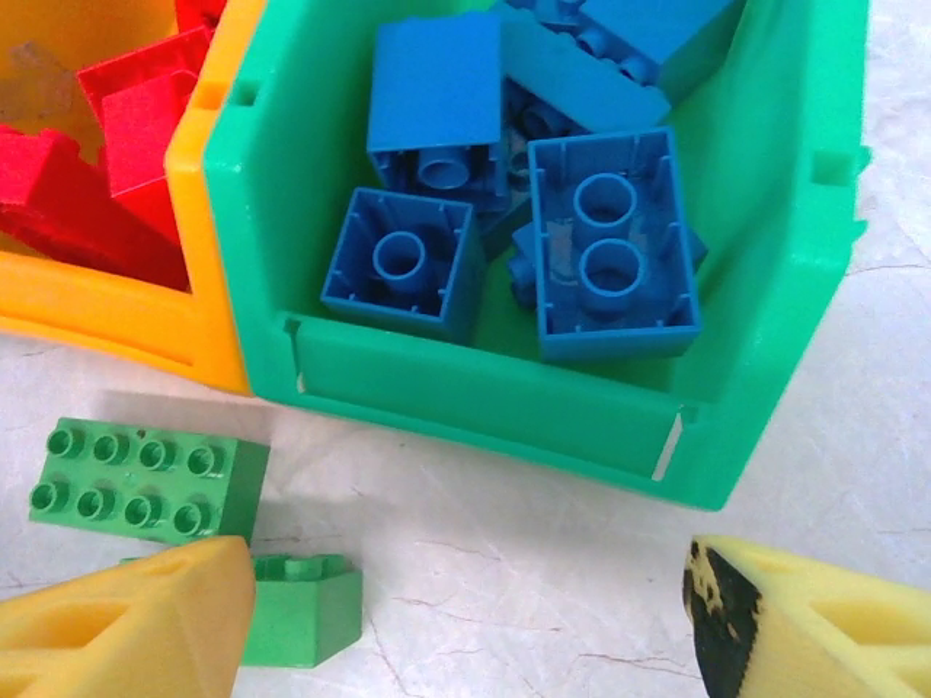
After spinning the image a full circle, would the green container near (774, 156) lie left or right of centre? Right.
Where, left or right, would the studs-up green brick near (147, 483) be in a left-right mirrored copy of the picture? Right.
